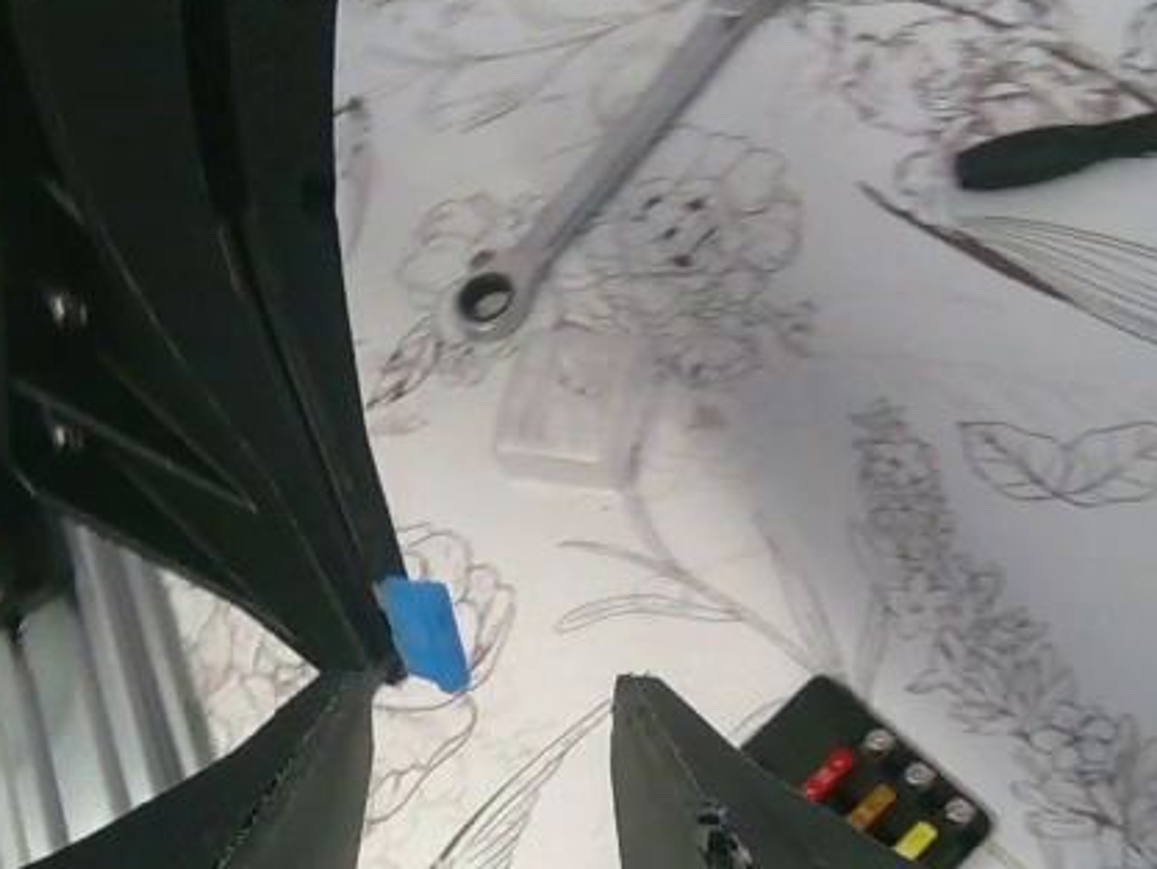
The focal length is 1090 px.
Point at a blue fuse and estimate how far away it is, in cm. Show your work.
Pixel: (420, 606)
Edge pixels: (408, 582), (448, 689)
Span in the image = √((448 - 408)² + (689 - 582)²) = 114 px
Physical span ≈ 1.9 cm
Distance from the camera = focal length × physical span / span in the image = 1090 × 1.9 / 114 = 18.2 cm
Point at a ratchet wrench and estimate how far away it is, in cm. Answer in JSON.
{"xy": [492, 301], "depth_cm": 47.2}
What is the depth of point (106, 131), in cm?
14.8
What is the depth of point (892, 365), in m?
0.40
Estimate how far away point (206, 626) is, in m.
0.45
